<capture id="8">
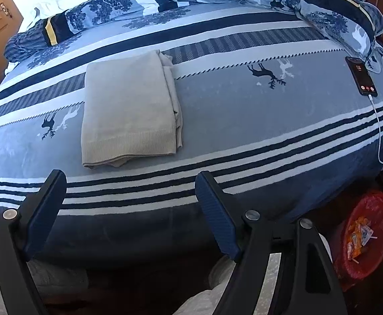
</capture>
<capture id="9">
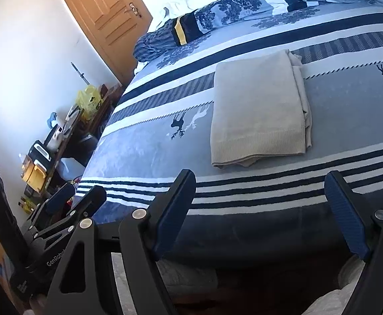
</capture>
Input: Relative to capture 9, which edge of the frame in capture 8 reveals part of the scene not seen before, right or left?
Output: right
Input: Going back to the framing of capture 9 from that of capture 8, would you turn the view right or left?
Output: left
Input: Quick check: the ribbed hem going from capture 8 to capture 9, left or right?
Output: right
